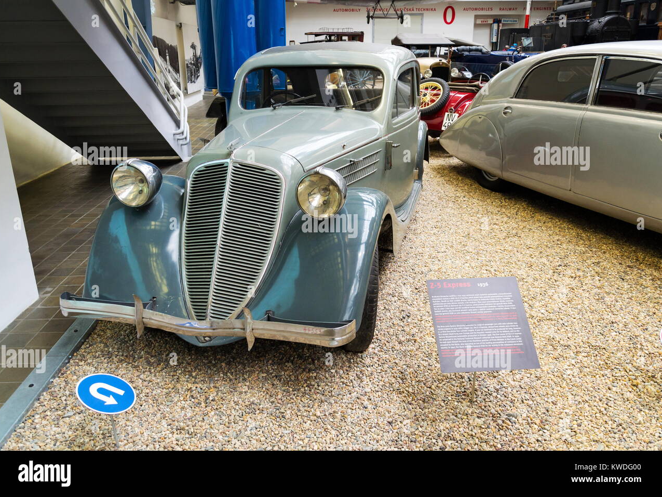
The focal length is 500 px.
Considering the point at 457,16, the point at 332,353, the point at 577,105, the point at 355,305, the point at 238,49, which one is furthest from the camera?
the point at 457,16

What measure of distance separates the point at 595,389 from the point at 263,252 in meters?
1.91

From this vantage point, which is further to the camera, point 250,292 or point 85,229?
point 85,229

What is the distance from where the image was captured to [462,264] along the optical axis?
412 cm

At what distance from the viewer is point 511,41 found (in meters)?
18.3

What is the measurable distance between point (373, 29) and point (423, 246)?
20.7 m

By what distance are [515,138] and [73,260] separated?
14.3ft

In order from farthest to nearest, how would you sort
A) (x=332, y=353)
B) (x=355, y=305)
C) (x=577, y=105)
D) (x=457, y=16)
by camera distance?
(x=457, y=16), (x=577, y=105), (x=332, y=353), (x=355, y=305)

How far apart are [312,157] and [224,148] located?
543 millimetres

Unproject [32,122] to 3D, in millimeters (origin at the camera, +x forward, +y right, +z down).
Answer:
(6884, -4135, -1743)

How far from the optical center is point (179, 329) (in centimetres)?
237

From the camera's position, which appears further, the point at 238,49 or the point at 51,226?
the point at 238,49

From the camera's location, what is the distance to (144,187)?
2974 millimetres

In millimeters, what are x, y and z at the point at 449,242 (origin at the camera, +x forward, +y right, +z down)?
(4601, 1098, -60)

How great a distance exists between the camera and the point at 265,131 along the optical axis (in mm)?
3335

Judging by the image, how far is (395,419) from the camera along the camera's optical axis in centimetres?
244

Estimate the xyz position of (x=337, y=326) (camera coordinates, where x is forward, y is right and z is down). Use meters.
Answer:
(2.33, 0.03, 0.36)

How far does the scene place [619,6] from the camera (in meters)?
15.7

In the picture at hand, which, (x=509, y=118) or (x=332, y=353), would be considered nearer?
(x=332, y=353)

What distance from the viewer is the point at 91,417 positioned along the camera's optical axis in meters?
2.46

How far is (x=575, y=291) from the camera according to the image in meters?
3.65

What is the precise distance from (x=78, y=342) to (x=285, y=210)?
155cm

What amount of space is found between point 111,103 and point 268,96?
9.41 feet
